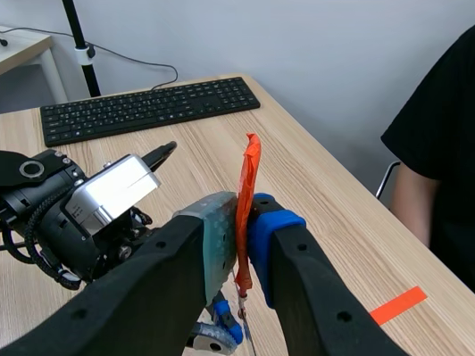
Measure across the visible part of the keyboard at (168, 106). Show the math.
Actual size ≈ 41.2 cm
Endpoints: (42, 127), (251, 93)
Size in the image = √((251 − 42)² + (127 − 93)²) = 212 px
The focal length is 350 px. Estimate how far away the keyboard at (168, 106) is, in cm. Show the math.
Distance = focal length × actual size / size in the image = 350 × 41.2 / 212 = 68.0 cm
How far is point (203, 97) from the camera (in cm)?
74.5
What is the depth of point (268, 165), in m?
0.63
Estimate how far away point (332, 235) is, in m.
0.53
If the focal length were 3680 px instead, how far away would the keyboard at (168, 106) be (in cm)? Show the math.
Distance = focal length × actual size / size in the image = 3680 × 41.2 / 212 = 715.2 cm
